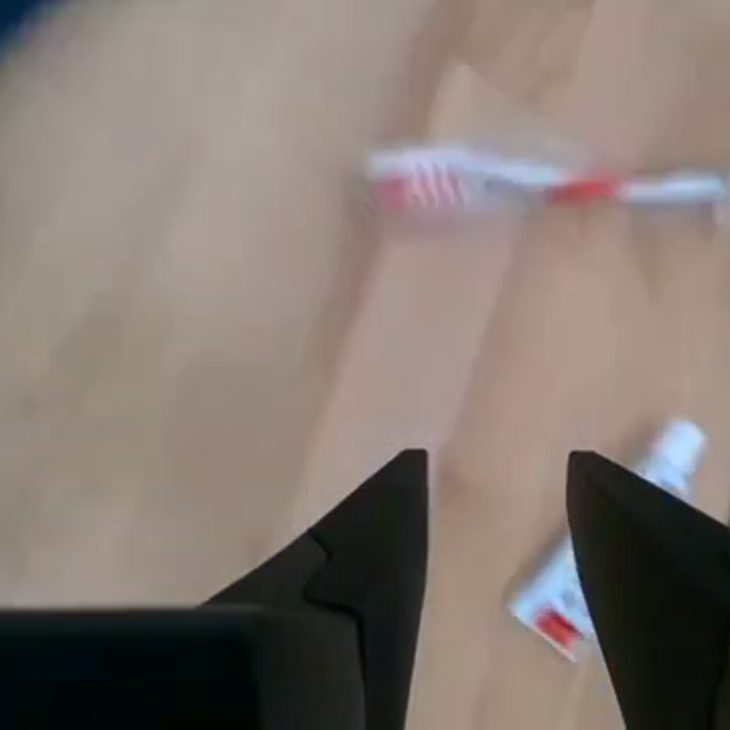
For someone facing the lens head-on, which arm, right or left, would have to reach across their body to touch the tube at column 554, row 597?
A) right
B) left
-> A
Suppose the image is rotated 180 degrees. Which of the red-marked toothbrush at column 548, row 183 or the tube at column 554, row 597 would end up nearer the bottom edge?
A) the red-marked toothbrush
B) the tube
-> A
